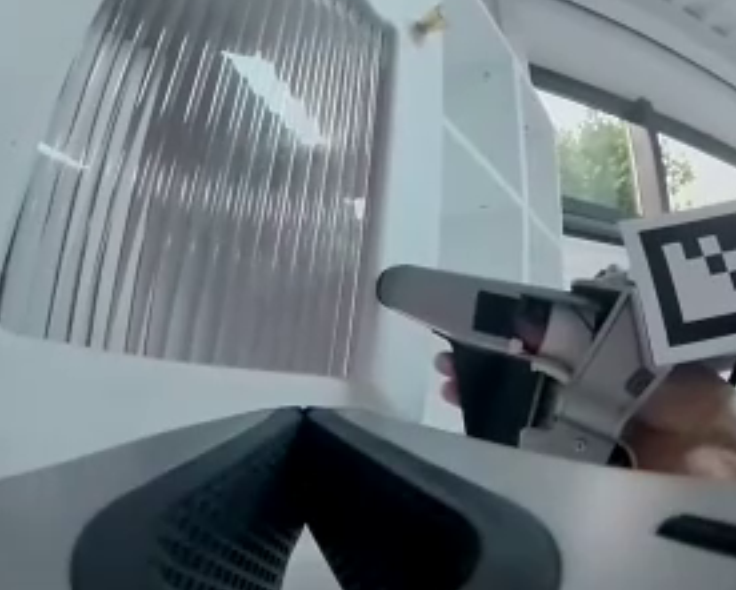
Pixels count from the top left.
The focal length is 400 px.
Operator: Please determine whether the point at (630, 36) is closer to the camera than the point at (185, 276). (Y/N)
Robot: N.
Operator: If I'm looking through this camera, how far away is the point at (222, 198) (centimetres)?
Robot: 16.8 centimetres.
Operator: Distance, the point at (153, 345) to the point at (630, 36) (centimetres)?
Robot: 214.8 centimetres.
Operator: Now find how far the point at (182, 401) is from the point at (185, 276). Report lengths in centimetres.
Robot: 5.2 centimetres.
Operator: distance camera the point at (137, 100)
Report lengths in centimetres.
Robot: 13.6 centimetres.
